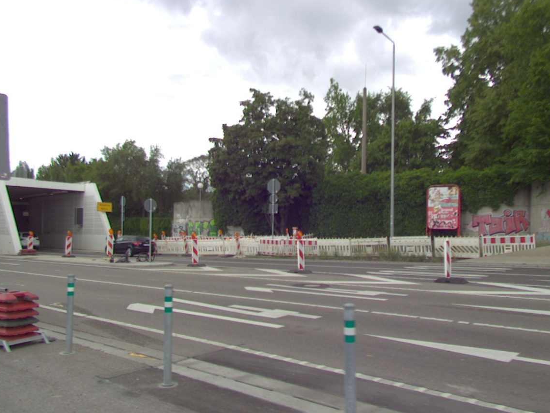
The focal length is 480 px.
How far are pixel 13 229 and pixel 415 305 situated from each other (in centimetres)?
2904

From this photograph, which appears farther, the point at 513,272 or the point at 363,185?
the point at 363,185

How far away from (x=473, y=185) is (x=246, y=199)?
53.8 ft

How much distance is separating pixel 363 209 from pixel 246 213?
30.2 ft

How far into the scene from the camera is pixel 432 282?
45.5 feet

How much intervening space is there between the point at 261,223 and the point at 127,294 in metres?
25.9

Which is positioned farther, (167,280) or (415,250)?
(415,250)

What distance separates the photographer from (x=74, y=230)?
46708 millimetres

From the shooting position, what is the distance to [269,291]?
11963 mm

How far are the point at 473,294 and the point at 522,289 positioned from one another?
179 cm

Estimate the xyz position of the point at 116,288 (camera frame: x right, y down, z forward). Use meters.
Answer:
(-4.35, 2.19, 13.18)

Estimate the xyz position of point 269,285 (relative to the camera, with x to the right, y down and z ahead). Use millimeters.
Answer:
(-136, 2135, 13286)

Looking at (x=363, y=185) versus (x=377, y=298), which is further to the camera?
(x=363, y=185)

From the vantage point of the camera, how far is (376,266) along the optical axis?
2247cm

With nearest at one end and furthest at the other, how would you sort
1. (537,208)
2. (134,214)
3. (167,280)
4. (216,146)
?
(167,280), (537,208), (216,146), (134,214)

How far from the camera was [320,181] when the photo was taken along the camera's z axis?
34.9m

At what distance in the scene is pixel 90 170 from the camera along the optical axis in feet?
230

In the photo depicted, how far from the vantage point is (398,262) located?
23.0 meters

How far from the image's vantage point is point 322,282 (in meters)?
14.3

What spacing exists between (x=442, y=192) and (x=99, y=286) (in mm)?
22122

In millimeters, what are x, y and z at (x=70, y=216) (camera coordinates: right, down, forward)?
(-20147, 999, 47551)

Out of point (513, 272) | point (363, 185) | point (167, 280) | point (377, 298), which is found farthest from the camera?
point (363, 185)

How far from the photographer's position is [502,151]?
32.9 metres
